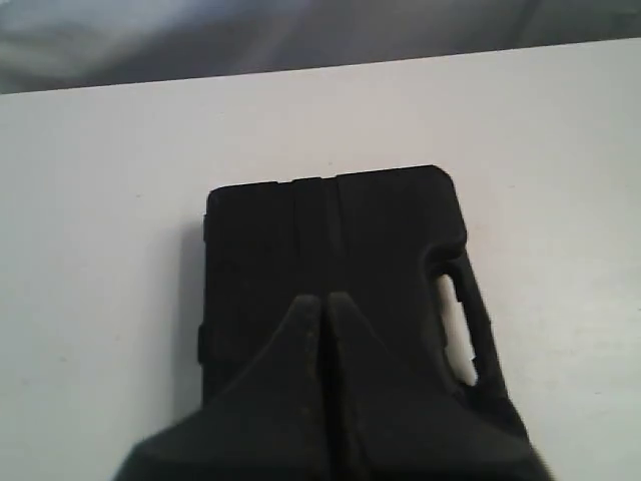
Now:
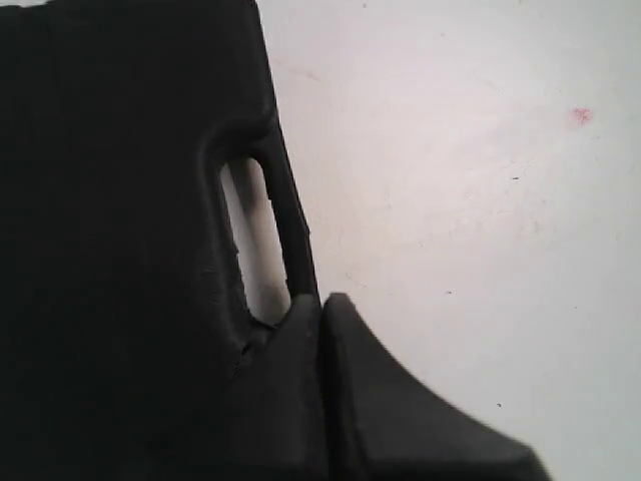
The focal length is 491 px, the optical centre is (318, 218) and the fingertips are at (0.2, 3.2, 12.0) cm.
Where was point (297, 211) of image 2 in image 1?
[481, 306]
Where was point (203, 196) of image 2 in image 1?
[424, 287]
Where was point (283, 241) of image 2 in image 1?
[472, 328]
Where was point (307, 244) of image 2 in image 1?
[490, 330]
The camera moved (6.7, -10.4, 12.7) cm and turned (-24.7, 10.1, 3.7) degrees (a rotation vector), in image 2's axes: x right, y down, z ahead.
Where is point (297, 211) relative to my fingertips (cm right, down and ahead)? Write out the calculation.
Match in image 1: (481, 306)
Lens distortion: small
With the camera's turn undone = (481, 306) rotated by (24.7, -10.1, -3.7) degrees = (389, 83)
Disparity in y = 83 - 211 = -128 px
Pixels from centre = 83 - 218 = -135 px
Depth = (focal length * move down - pixels from centre * move ahead) / disparity = (491 * (-10.4) - (-135) * 12.7) / (-128) = (-5106.4 - (-1714.5)) / (-128) = -3391.9 / (-128) = 26.5 cm
Right of the camera = (x - centre x) * depth / focal length = (297 - 318) * 26.5 / 491 = -1.1 cm
Down from the camera = (y - centre y) * depth / focal length = (211 - 218) * 26.5 / 491 = -0.4 cm
From the fingertips = (right, down, depth) - fingertips = (-1.1, -0.4, 26.5) - (0.2, 3.2, 12.0) = (-1.3, -3.6, 14.5) cm
Between the fingers? no
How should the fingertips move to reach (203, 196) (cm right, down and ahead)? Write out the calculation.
Match in image 1: (424, 287)
Lens distortion: small
With the camera's turn undone = (424, 287) rotated by (24.7, -10.1, -3.7) degrees = (334, 67)
Disparity in x = 334 - 203 = 131 px
Pixels from centre = 334 - 318 = 16 px
Depth = (focal length * move right - pixels from centre * move ahead) / disparity = (491 * 6.7 - 16 * 12.7) / 131 = (3289.7 - 203.2) / 131 = 3086.5 / 131 = 23.6 cm
Right of the camera = (x - centre x) * depth / focal length = (203 - 318) * 23.6 / 491 = -5.5 cm
Down from the camera = (y - centre y) * depth / focal length = (196 - 218) * 23.6 / 491 = -1.1 cm
From the fingertips = (right, down, depth) - fingertips = (-5.5, -1.1, 23.6) - (0.2, 3.2, 12.0) = (-5.7, -4.3, 11.6) cm
Between the fingers? no
